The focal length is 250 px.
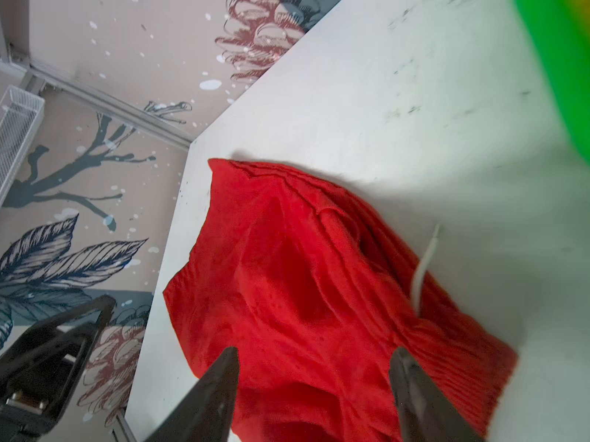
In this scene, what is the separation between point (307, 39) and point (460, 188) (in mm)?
374

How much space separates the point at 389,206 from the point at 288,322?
13.6 cm

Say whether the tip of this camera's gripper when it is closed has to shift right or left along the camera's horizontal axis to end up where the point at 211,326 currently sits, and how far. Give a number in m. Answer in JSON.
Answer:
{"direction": "left", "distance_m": 0.131}

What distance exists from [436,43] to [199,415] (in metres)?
0.310

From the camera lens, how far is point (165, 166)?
2.724ft

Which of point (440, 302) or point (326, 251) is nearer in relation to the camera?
point (440, 302)

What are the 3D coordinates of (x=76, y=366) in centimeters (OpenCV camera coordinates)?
(-20.6, 12.9, 25.5)

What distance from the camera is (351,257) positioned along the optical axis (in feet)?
0.552

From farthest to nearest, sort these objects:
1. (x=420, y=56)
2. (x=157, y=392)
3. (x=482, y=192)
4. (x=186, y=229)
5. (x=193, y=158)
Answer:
(x=193, y=158)
(x=186, y=229)
(x=157, y=392)
(x=420, y=56)
(x=482, y=192)

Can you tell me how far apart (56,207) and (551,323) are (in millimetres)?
903

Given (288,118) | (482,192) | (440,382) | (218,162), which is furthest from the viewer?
(218,162)

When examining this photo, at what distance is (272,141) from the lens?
1.396ft

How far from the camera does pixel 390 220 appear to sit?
222mm

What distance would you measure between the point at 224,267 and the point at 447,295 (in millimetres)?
333

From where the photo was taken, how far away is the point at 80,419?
2.090ft

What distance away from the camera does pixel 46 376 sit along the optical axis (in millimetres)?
251

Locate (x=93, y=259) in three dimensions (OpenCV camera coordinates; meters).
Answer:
(-0.518, 0.094, 0.691)

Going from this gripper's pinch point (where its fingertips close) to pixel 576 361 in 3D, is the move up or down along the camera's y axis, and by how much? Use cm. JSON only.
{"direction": "down", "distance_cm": 2.1}

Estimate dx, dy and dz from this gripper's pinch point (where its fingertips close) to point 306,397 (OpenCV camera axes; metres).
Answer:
(0.005, 0.099, 0.130)

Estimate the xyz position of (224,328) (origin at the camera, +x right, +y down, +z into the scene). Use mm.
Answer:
(-98, 143, 363)

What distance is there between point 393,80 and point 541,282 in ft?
0.716

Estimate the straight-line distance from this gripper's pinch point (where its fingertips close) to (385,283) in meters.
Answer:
0.068

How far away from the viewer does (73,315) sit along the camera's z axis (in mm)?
304

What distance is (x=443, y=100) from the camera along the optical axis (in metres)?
0.210

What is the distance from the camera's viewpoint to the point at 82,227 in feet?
2.247

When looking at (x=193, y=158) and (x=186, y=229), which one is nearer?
(x=186, y=229)

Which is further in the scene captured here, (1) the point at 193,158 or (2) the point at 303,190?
(1) the point at 193,158
